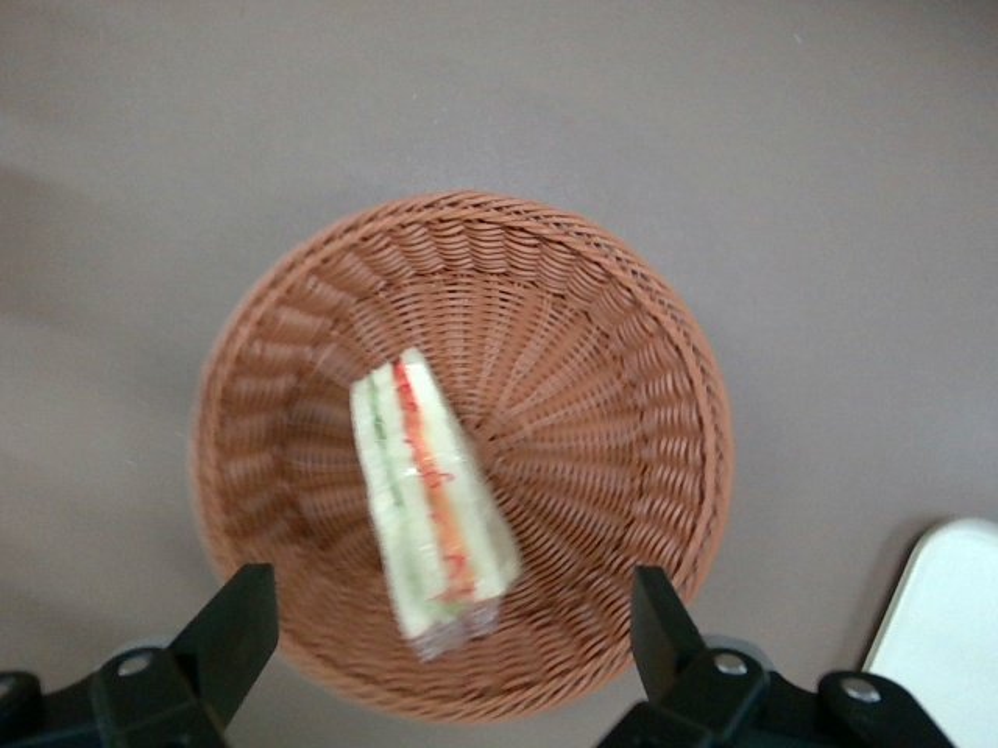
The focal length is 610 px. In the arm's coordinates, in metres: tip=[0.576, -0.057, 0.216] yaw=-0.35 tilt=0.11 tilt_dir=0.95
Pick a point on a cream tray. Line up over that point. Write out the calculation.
Cream tray: pixel (951, 624)
Going straight down, the gripper lands at: (469, 472)
Gap right in the image ≈ 0.316 m
Gap up in the image ≈ -0.124 m
Image right, in the arm's axes = (cos(yaw), sin(yaw)) = (cos(-0.35), sin(-0.35)) = (0.939, -0.343)
Image up, in the arm's axes = (-sin(yaw), cos(yaw)) = (0.343, 0.939)
Move = gap right × image right + gap up × image up = 0.316 × (0.939, -0.343) + (-0.124) × (0.343, 0.939) = (0.254, -0.225) m
Target = tip + move = (0.576, -0.057) + (0.254, -0.225) = (0.830, -0.282) m
Length of the move = √(0.254² + (-0.225)²) = 0.339 m
Lined up before the move (within 0.02 m)? 0.339 ≥ 0.02, so no
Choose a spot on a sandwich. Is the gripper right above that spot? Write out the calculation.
Sandwich: pixel (429, 499)
Going straight down, the gripper lands at: (469, 472)
Gap right in the image ≈ -0.019 m
Gap up in the image ≈ -0.010 m
Image right, in the arm's axes = (cos(yaw), sin(yaw)) = (cos(-0.35), sin(-0.35)) = (0.939, -0.343)
Image up, in the arm's axes = (-sin(yaw), cos(yaw)) = (0.343, 0.939)
Move = gap right × image right + gap up × image up = -0.019 × (0.939, -0.343) + (-0.010) × (0.343, 0.939) = (-0.021, -0.003) m
Target = tip + move = (0.576, -0.057) + (-0.021, -0.003) = (0.555, -0.060) m
Length of the move = √((-0.021)² + (-0.003)²) = 0.021 m
Lined up (within 0.02 m)? 0.021 ≥ 0.02, so no
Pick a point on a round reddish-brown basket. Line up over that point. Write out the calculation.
Round reddish-brown basket: pixel (624, 390)
Going straight down, the gripper lands at: (469, 472)
Gap right in the image ≈ 0.093 m
Gap up in the image ≈ 0.035 m
Image right, in the arm's axes = (cos(yaw), sin(yaw)) = (cos(-0.35), sin(-0.35)) = (0.939, -0.343)
Image up, in the arm's axes = (-sin(yaw), cos(yaw)) = (0.343, 0.939)
Move = gap right × image right + gap up × image up = 0.093 × (0.939, -0.343) + 0.035 × (0.343, 0.939) = (0.099, 0.001) m
Target = tip + move = (0.576, -0.057) + (0.099, 0.001) = (0.675, -0.056) m
Length of the move = √(0.099² + 0.001²) = 0.099 m
Lined up before the move (within 0.02 m)? 0.099 ≥ 0.02, so no
